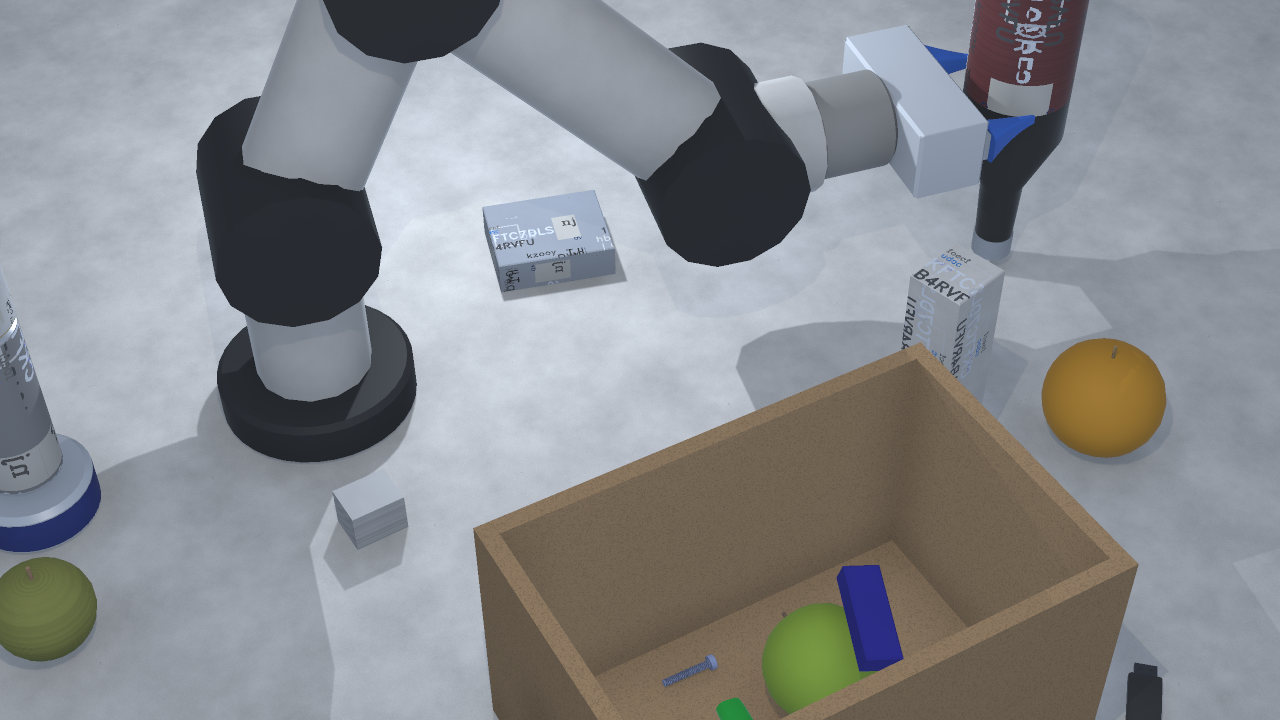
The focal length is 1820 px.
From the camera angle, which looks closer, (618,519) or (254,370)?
(618,519)

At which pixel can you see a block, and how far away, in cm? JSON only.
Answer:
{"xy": [370, 509], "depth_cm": 119.9}

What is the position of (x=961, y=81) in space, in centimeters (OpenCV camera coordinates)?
(28.0, -24.3, 159.1)

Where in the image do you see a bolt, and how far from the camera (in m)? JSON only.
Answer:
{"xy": [688, 672], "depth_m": 1.127}

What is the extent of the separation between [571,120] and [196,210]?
1.445 feet

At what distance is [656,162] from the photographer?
1195 millimetres

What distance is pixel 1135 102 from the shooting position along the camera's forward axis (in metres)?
1.566

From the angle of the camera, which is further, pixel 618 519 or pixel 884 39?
pixel 884 39

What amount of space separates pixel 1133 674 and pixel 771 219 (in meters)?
0.375

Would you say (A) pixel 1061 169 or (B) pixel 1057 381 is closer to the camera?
(B) pixel 1057 381

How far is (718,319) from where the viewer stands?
1.373 meters

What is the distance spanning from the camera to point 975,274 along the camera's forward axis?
1.130m

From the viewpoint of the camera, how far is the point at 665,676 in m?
1.133

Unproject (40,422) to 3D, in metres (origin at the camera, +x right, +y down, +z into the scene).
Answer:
(-0.387, 0.040, 1.178)

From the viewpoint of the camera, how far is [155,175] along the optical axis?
59.24 inches

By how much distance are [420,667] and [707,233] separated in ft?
1.118

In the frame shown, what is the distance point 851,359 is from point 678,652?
298mm

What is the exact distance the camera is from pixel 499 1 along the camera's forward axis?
1.069 metres

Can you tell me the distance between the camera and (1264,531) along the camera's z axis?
1.218 meters
